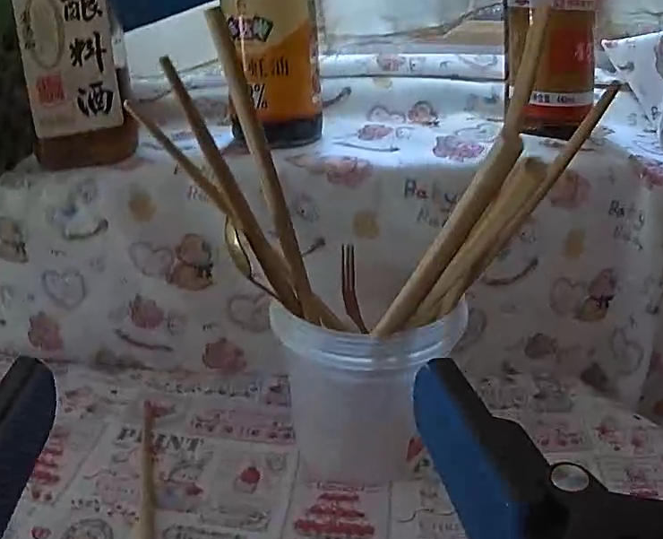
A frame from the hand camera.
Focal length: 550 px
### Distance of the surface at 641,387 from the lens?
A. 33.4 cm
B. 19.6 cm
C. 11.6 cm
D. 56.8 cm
A

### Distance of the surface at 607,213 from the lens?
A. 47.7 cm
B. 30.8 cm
B

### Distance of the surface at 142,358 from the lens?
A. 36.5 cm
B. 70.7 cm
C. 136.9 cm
A

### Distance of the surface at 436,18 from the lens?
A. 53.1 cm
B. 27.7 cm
B

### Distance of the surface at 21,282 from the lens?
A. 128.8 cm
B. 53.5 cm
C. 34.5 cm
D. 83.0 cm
C

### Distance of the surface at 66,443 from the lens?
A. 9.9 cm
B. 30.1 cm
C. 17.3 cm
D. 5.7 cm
B

